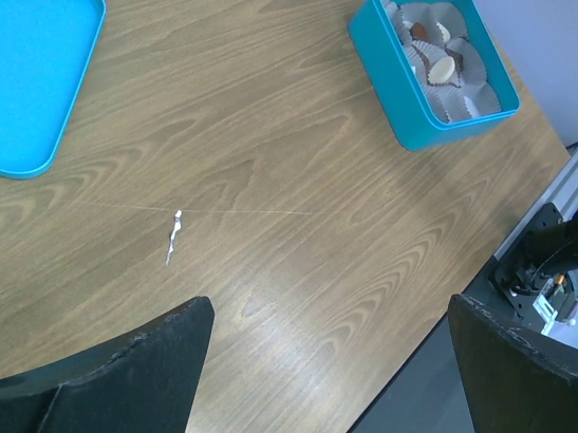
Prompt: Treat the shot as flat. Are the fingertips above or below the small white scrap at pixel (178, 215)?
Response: The fingertips appear below the small white scrap at pixel (178, 215) in the shot.

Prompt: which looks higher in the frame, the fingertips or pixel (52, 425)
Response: The fingertips are higher in the frame.

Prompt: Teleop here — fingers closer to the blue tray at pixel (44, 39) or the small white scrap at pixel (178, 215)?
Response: Closest is the small white scrap.

